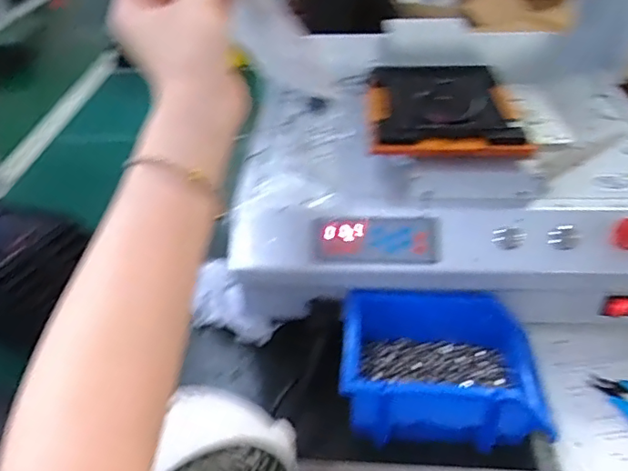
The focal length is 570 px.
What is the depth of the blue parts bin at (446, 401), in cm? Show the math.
Edge pixels: (339, 373), (538, 375)
Actual span ≈ 18.1 cm
Span in pixels = sqrt((538 - 339)^2 + (375 - 373)^2) = 199 px
Depth = focal length * actual span / span in pixels = 570 * 18.1 / 199 = 51.8 cm
